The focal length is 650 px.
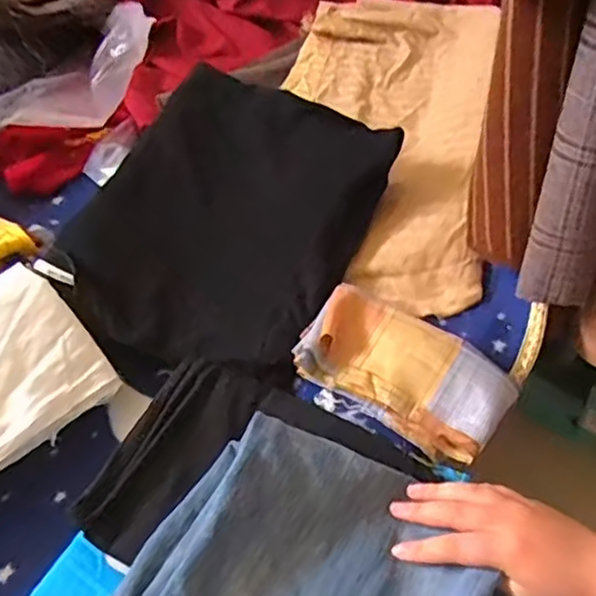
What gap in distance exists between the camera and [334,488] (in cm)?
44.5

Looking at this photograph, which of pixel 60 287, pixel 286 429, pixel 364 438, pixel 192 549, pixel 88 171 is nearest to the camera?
pixel 192 549

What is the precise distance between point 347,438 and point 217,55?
610 mm

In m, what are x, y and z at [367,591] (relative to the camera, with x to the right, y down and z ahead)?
(0.046, 0.196, 0.432)

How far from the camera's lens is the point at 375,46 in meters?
0.875

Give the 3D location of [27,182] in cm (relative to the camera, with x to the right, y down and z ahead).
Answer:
(-31.5, -13.4, 77.1)

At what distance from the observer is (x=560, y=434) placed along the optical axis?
3.494 feet

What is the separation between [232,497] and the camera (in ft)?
1.374

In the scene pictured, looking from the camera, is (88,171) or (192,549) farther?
(88,171)

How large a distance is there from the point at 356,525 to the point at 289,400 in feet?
0.406

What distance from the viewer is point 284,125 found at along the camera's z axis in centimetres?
67.2

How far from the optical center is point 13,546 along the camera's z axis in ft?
1.700

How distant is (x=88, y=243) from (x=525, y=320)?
412 millimetres

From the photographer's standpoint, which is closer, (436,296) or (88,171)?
(436,296)

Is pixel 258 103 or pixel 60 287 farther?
pixel 258 103

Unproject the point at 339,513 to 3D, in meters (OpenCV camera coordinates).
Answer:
(0.029, 0.148, 0.446)

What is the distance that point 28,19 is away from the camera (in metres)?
0.821

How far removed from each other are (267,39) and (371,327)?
519mm

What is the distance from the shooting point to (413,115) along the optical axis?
811mm

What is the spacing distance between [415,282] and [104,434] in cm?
32.0

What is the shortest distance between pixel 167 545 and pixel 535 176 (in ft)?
1.266

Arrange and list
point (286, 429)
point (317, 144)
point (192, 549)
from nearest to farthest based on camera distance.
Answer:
1. point (192, 549)
2. point (286, 429)
3. point (317, 144)

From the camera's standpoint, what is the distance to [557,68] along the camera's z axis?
0.445 m
